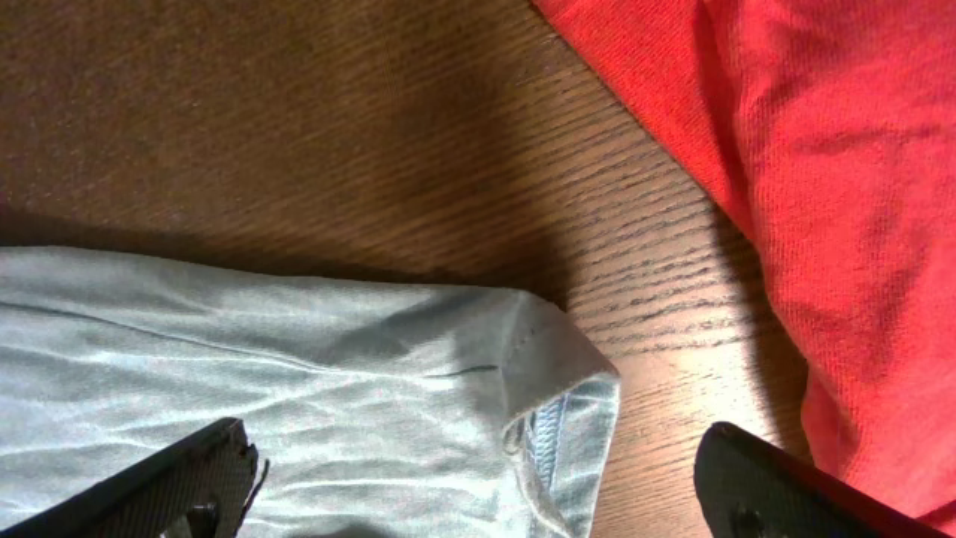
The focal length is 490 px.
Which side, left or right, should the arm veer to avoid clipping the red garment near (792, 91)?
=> left
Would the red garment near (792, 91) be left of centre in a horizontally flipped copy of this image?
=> yes
